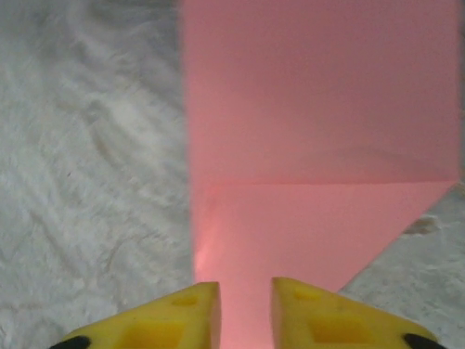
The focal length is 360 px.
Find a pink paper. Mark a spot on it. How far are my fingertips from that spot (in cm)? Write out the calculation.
Where the fingertips would meet: pixel (246, 297), depth ≈ 9.3 cm
Pink paper: pixel (320, 43), depth ≈ 14.2 cm
Forward = object depth - fingertip depth = 14.2 - 9.3 = 4.9 cm
Right of the fingertips ≈ 3.0 cm
Down from the fingertips ≈ -8.1 cm
Straight-line distance = √(forward² + right² + down²) = √(4.9² + 3.0² + (-8.1)²) = 9.9 cm
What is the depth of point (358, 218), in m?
0.13
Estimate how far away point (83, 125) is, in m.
0.18
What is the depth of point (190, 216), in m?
0.16
